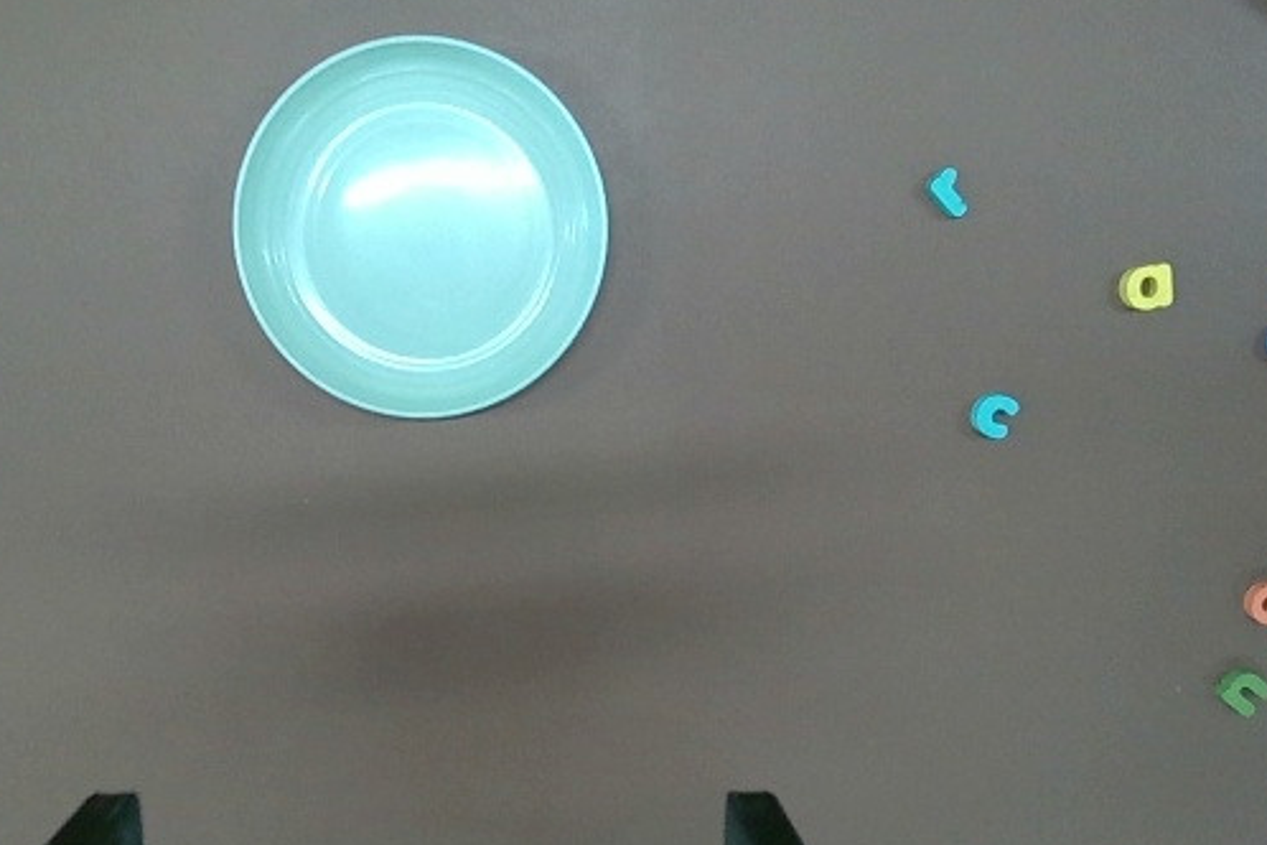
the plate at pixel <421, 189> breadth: 7.8 inches
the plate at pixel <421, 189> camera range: 21.0 inches
